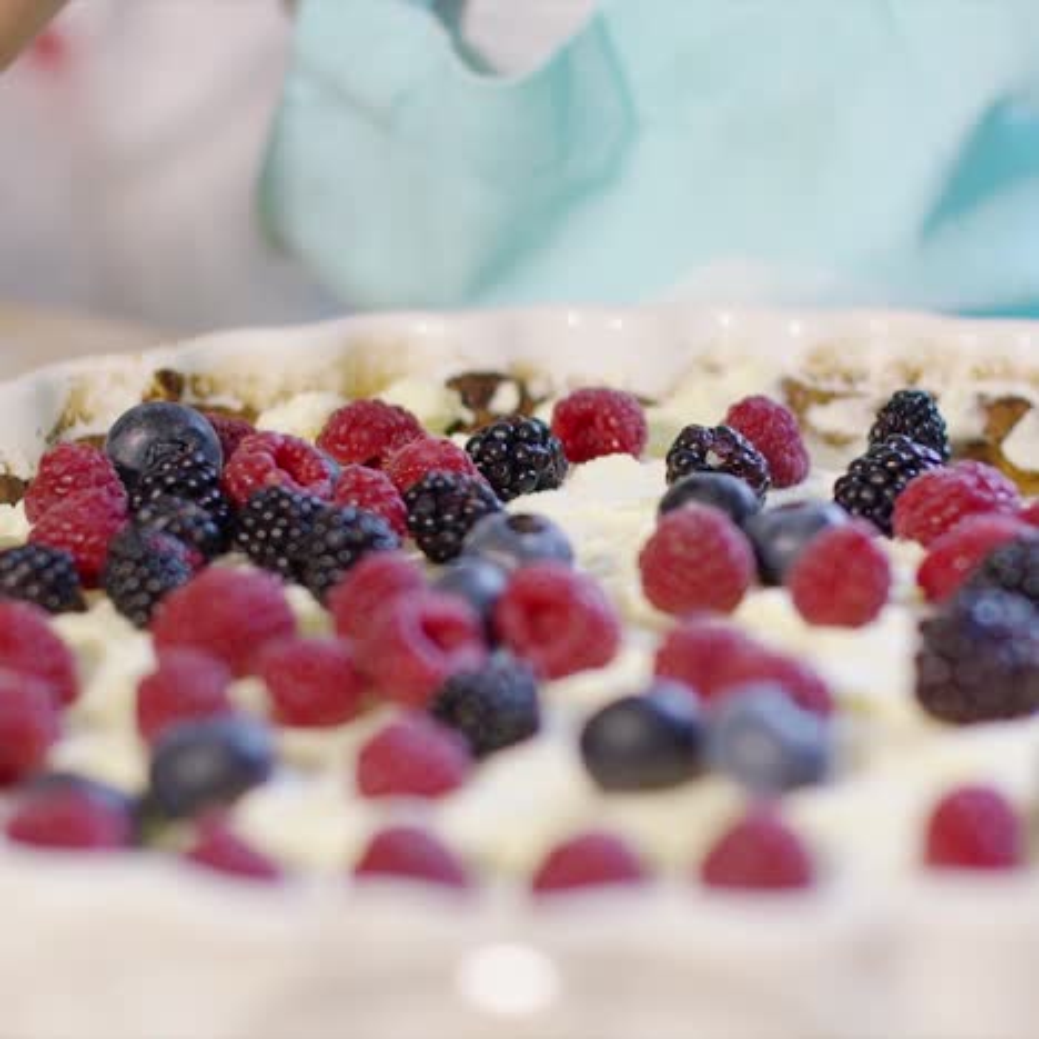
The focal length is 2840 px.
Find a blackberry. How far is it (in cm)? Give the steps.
Location: (882, 478)
Opposite edges: (846, 511), (924, 445)
Apparent size = √((924 − 846)² + (511 − 445)²) = 102 px
True size ≈ 1.8 cm
Distance = focal length × true size ÷ apparent size = 2840 × 1.8 ÷ 102 = 50.1 cm
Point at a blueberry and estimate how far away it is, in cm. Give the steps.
Location: (644, 740)
Opposite edges: (584, 764), (700, 715)
Apparent size = √((700 − 584)² + (764 − 715)²) = 126 px
True size ≈ 1.8 cm
Distance = focal length × true size ÷ apparent size = 2840 × 1.8 ÷ 126 = 40.6 cm
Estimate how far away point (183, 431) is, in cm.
53.8
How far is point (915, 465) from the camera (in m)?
0.514
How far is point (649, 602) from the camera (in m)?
0.468
